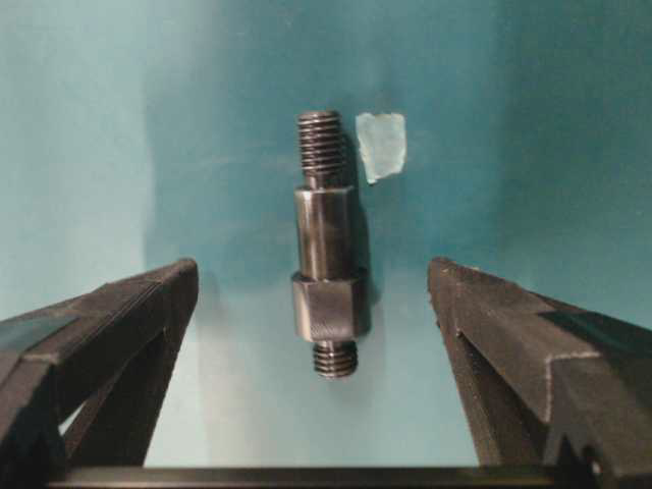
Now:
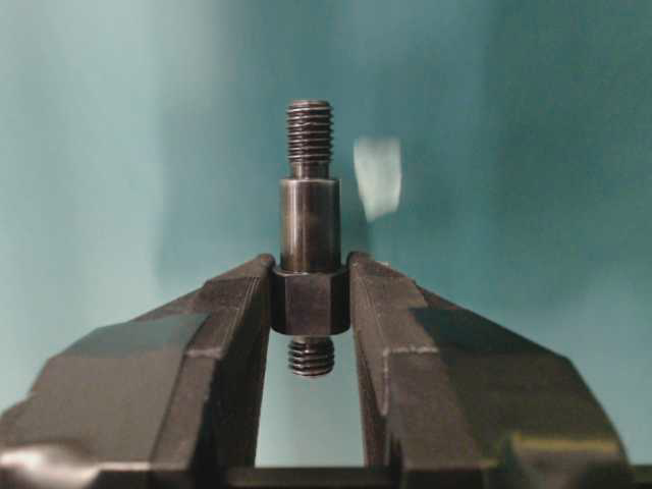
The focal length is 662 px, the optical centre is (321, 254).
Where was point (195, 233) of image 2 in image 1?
[187, 198]
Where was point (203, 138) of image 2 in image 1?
[198, 92]
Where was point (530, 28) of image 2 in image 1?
out of view
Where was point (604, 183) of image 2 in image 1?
[637, 160]
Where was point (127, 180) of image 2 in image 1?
[114, 137]
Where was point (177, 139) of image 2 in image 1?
[170, 92]
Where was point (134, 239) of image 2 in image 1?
[121, 202]
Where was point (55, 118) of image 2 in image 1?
[32, 64]
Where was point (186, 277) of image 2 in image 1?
[178, 245]
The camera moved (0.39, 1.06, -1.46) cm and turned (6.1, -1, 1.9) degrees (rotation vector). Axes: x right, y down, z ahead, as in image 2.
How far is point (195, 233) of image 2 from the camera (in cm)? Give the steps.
Match in image 1: (187, 198)
Lens distortion: small
Without the rotation = (187, 198) rotated by (-6.1, 1, -1.9) degrees = (199, 273)
Parallax in y = 273 - 233 = 40 px
Pixels from centre = 273 - 254 = 19 px
Depth = (focal length · move down - pixels from centre · move ahead) / parallax = (662 · 1.06 - 19 · (-1.46)) / 40 = (701.72 - (-27.74)) / 40 = 729.46 / 40 = 18.2 cm
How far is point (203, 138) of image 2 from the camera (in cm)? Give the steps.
Match in image 1: (198, 92)
Lens distortion: small
Without the rotation = (198, 92) rotated by (-6.1, 1, -1.9) degrees = (208, 169)
Parallax in y = 169 - 138 = 31 px
Pixels from centre = 169 - 254 = -85 px
Depth = (focal length · move down - pixels from centre · move ahead) / parallax = (662 · 1.06 - (-85) · (-1.46)) / 31 = (701.72 - 124.1) / 31 = 577.62 / 31 = 18.6 cm
